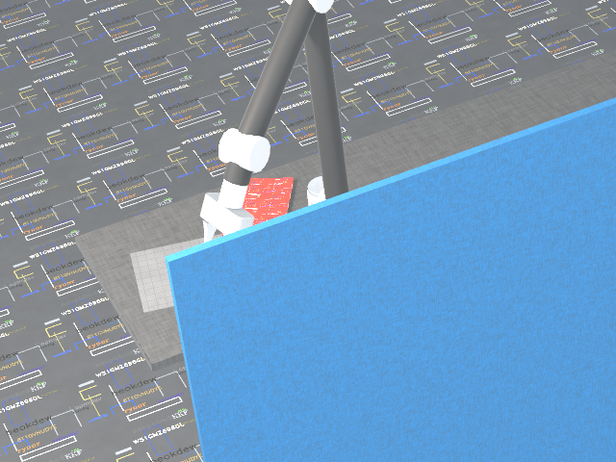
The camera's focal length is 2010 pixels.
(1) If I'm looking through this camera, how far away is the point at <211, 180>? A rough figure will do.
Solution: 21ft
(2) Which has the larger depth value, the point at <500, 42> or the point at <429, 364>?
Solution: The point at <500, 42>
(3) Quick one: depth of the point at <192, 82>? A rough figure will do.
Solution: 22ft
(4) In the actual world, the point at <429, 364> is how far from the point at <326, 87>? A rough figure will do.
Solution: 2ft
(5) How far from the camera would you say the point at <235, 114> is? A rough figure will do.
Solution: 22ft
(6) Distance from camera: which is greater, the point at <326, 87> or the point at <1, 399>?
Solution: The point at <1, 399>
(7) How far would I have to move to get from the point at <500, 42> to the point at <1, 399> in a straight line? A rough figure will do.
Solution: 7ft
